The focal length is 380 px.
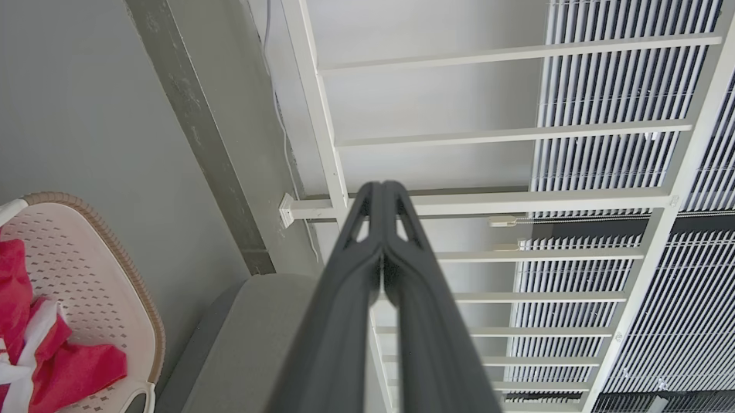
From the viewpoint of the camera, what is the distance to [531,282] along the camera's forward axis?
117.7cm

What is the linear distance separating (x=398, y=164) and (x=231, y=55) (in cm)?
55.3

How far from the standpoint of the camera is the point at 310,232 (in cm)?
125.0

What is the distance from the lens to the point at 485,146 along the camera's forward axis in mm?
1062

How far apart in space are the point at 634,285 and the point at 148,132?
1.257m

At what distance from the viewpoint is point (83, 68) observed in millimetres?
514

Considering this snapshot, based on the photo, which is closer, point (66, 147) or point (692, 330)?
point (66, 147)

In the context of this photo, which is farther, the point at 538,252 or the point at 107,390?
the point at 538,252

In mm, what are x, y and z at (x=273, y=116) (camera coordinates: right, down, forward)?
(-251, -238, 984)

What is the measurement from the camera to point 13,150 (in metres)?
0.425

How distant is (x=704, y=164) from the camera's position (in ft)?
2.998

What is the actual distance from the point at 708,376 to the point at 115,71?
2.062 m

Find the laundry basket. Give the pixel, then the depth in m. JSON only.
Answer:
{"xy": [98, 278], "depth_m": 0.439}

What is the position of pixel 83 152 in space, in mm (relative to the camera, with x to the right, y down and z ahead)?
(-403, -76, 520)

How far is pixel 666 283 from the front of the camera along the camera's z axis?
1.142 m

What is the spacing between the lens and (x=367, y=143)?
2.896 ft

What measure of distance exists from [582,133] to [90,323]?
92.7cm

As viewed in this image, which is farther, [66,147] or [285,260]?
[285,260]
